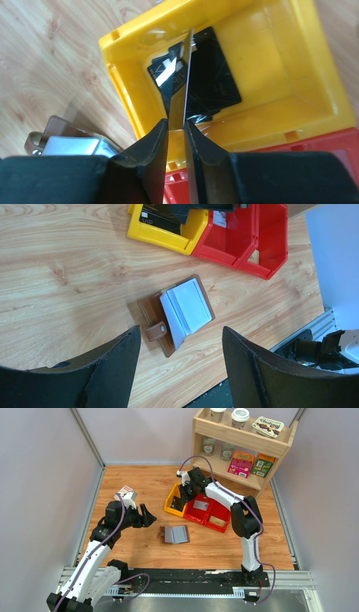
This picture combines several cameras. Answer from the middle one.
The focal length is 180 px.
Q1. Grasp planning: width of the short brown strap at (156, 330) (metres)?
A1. 0.02 metres.

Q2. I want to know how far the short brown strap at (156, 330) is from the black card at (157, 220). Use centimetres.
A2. 21 centimetres.

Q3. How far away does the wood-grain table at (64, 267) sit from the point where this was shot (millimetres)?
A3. 267 millimetres.

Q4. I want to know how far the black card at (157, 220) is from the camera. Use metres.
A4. 0.34 metres.

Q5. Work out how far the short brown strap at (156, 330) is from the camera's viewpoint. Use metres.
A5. 0.28 metres.

